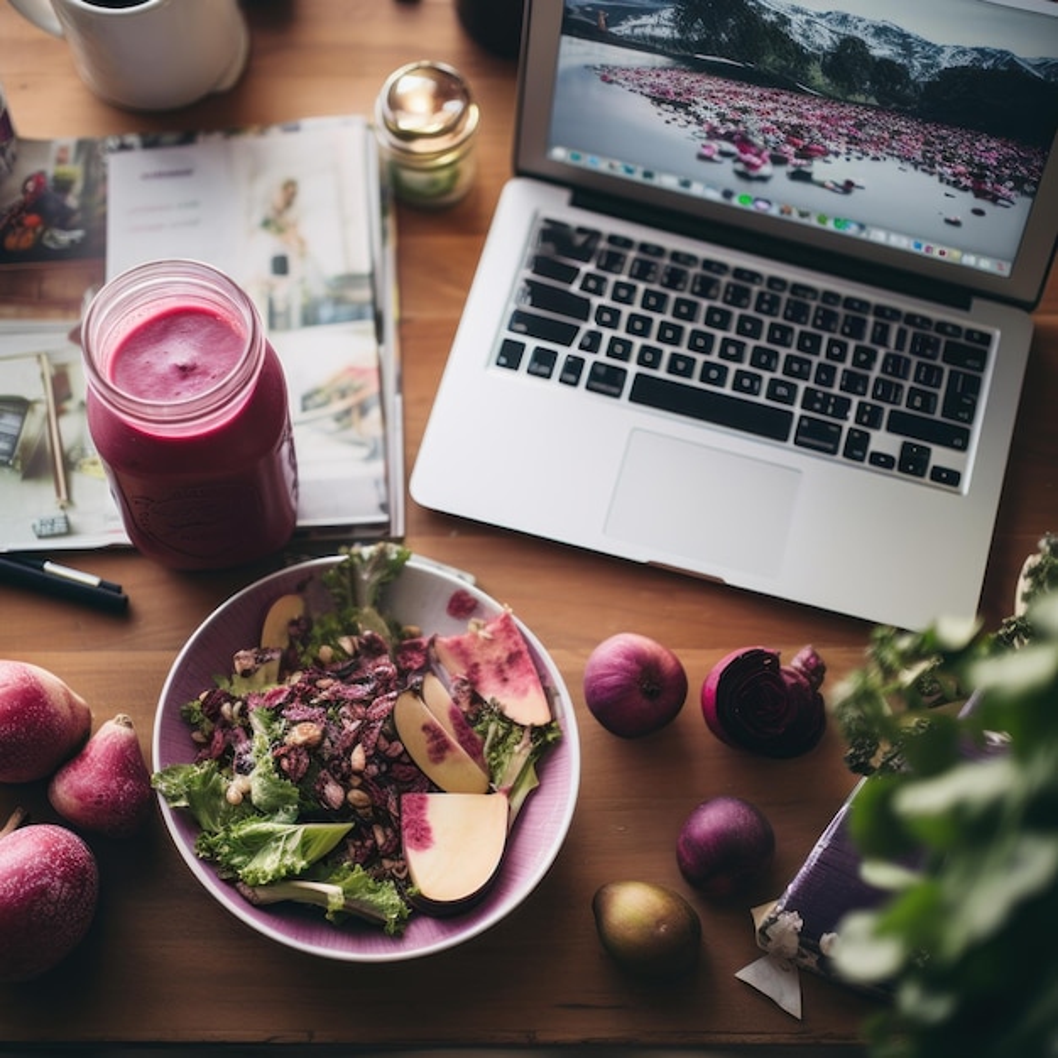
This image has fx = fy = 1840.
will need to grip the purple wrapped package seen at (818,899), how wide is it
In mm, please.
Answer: 99 millimetres
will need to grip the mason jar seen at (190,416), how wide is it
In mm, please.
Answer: 100 millimetres
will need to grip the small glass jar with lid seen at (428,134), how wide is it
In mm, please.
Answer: 58 millimetres
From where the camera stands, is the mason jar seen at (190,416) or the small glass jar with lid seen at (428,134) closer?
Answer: the mason jar
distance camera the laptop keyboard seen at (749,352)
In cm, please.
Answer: 105.3 centimetres
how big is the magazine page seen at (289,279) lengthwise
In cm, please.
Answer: 25.8 centimetres
